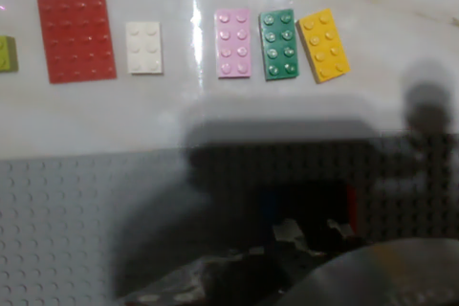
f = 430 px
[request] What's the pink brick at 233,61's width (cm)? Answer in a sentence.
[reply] That'd be about 1.6 cm.
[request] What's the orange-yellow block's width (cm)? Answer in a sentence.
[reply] That'd be about 1.7 cm.
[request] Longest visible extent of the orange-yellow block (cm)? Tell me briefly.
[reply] 3.2 cm, roughly.
